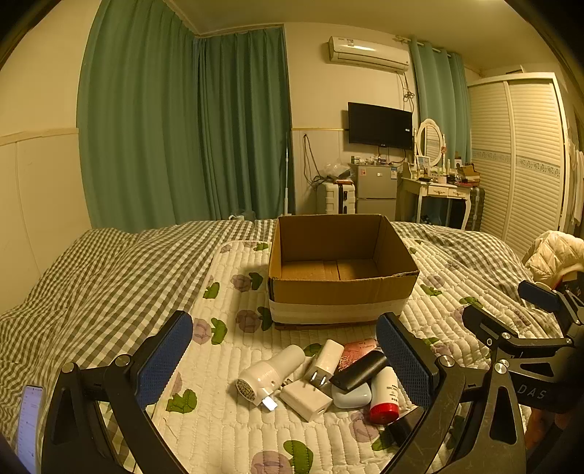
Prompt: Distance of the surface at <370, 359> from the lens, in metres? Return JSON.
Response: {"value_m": 0.261}

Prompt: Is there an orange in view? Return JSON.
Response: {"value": false}

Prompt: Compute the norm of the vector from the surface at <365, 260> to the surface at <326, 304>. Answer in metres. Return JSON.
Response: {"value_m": 0.225}

